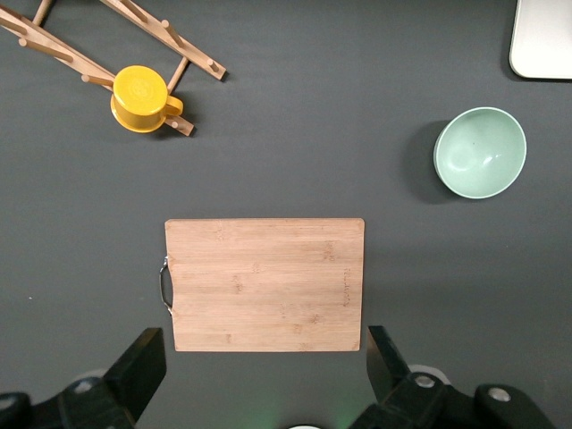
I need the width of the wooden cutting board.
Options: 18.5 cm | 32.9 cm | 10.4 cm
32.9 cm
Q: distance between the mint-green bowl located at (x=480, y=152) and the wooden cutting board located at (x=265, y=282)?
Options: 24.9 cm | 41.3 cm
41.3 cm
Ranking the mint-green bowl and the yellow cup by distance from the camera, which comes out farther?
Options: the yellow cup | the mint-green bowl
the mint-green bowl
